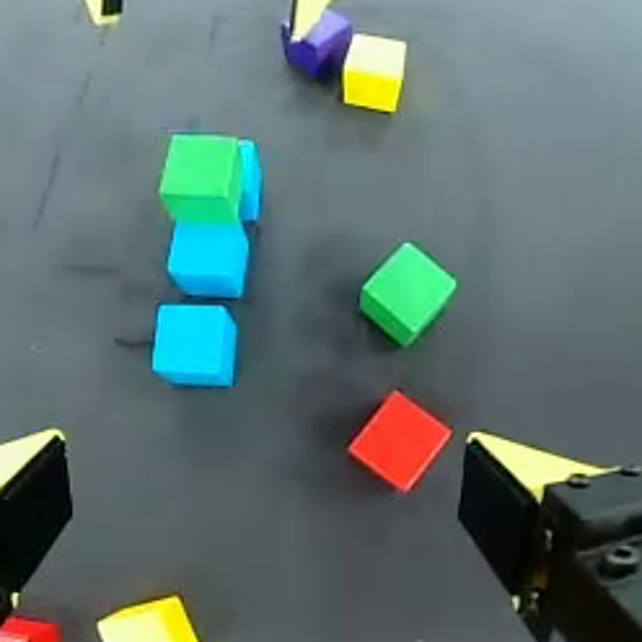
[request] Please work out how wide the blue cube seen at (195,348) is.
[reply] 35 millimetres
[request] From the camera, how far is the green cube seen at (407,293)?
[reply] 226 millimetres
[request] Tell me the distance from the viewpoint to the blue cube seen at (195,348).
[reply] 227 millimetres
